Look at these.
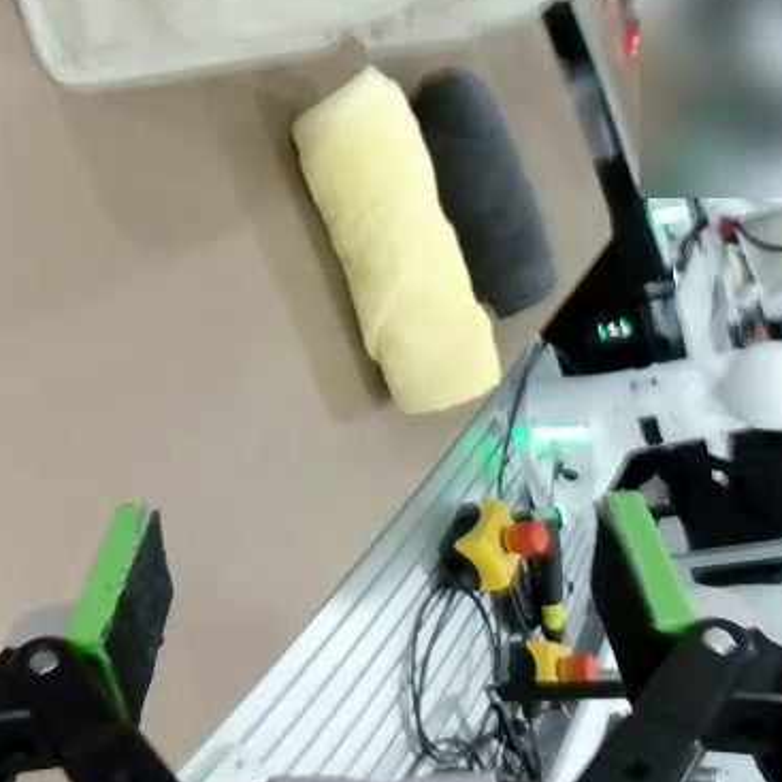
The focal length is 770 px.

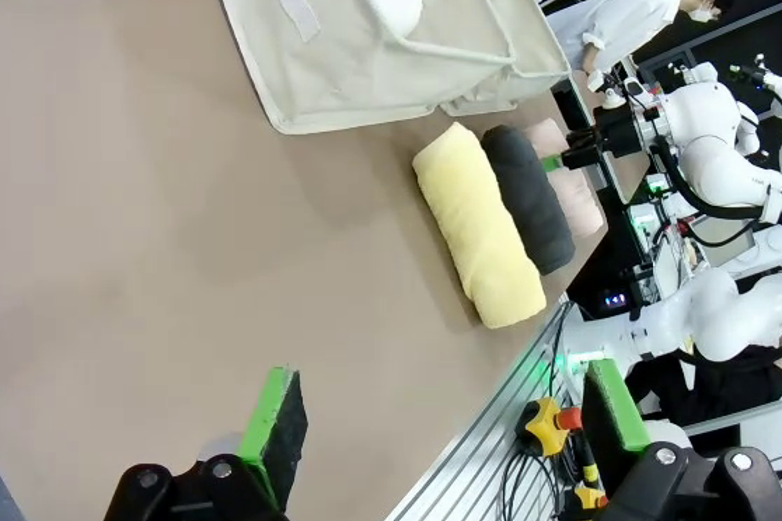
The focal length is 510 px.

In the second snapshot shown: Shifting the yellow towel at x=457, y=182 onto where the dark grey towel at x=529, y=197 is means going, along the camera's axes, 0.100m right, 0.004m down and 0.133m forward.
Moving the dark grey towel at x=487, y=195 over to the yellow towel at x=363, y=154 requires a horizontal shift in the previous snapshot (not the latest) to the left.
